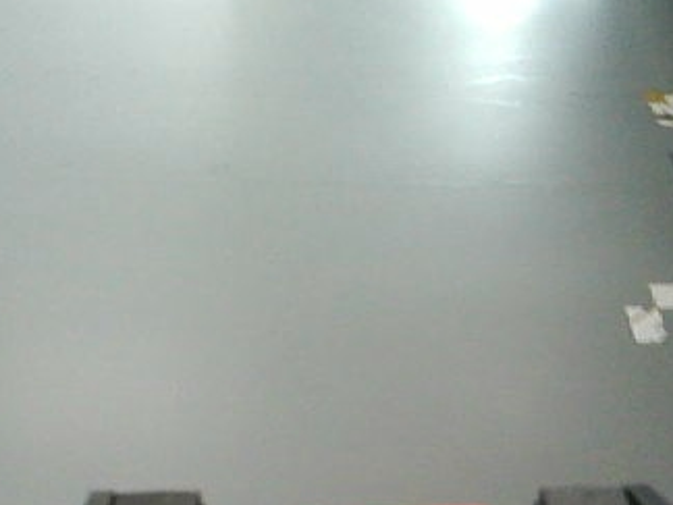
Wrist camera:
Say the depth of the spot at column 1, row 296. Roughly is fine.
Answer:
1.53 m.
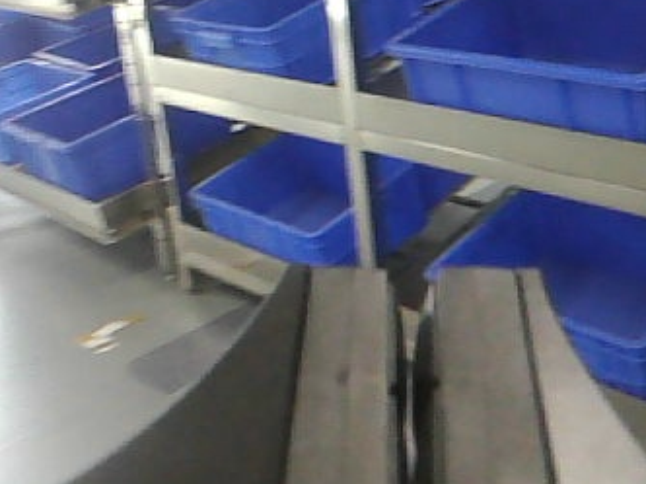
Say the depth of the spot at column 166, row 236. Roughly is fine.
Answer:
2.30 m.
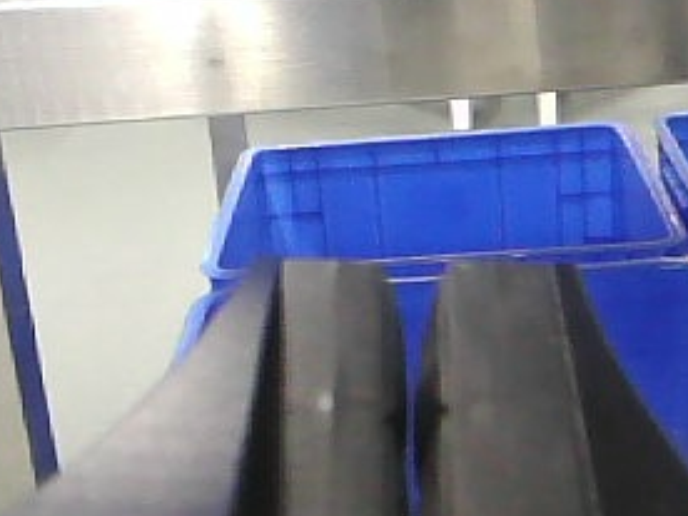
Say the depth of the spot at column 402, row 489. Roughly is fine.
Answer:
0.09 m.
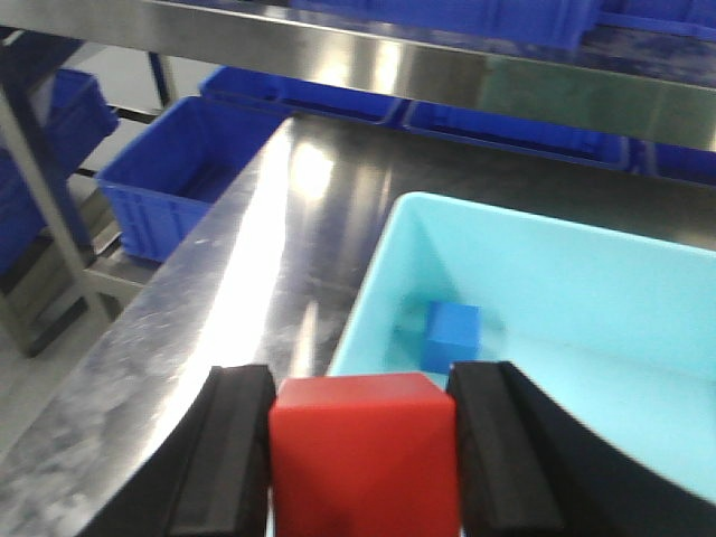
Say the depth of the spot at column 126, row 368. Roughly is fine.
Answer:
0.37 m.
